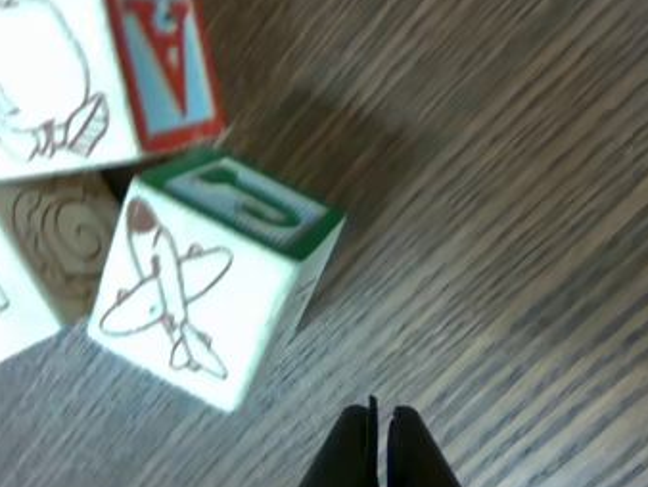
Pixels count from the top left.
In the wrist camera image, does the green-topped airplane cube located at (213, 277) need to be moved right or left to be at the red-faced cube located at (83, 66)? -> left
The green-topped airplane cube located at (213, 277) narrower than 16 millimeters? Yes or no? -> no
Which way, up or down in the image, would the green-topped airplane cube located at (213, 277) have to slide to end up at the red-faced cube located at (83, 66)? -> up
